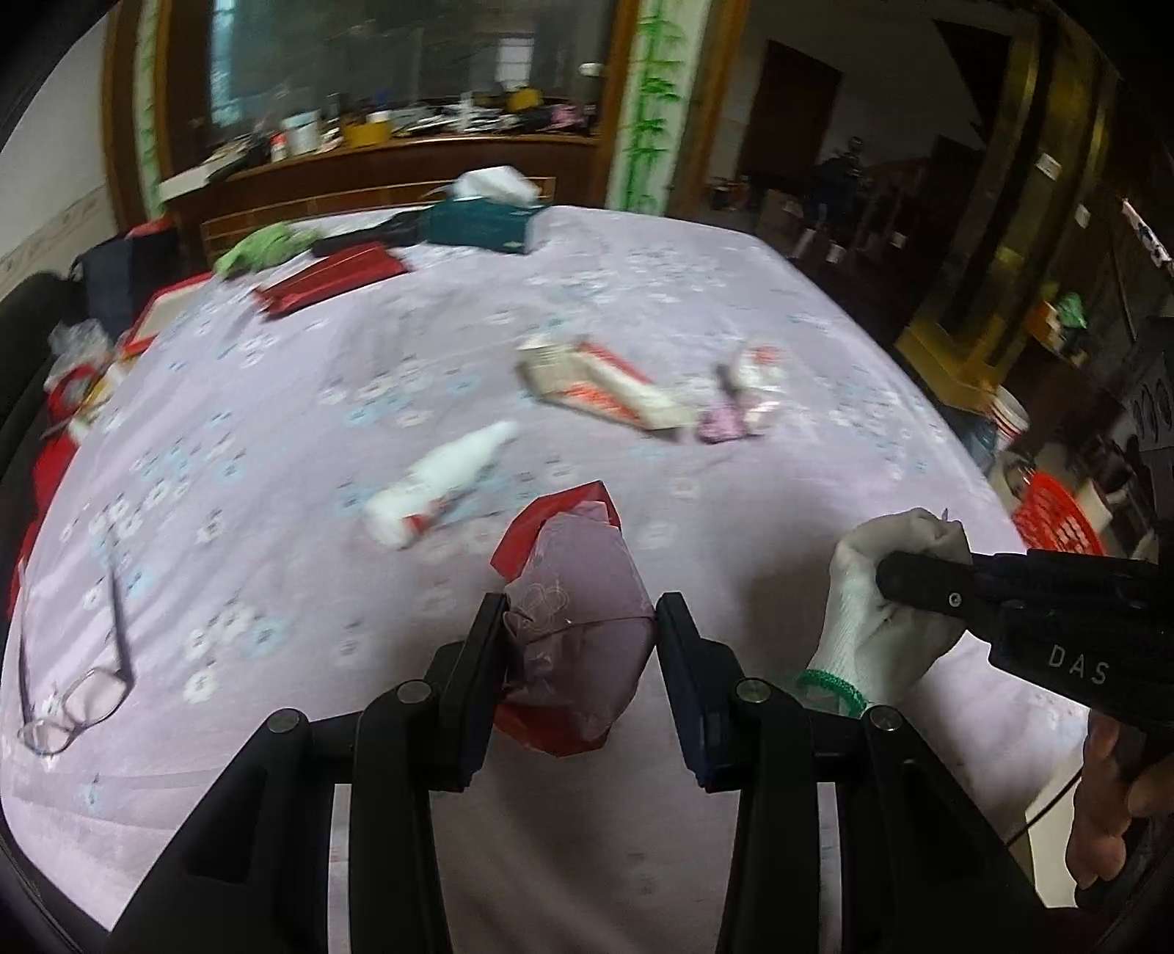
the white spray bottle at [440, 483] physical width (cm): 2.8
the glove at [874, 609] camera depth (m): 0.134
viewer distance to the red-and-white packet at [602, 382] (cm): 28.0
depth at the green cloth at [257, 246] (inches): 15.7
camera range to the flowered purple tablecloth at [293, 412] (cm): 27.4
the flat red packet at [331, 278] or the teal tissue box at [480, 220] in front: flat red packet
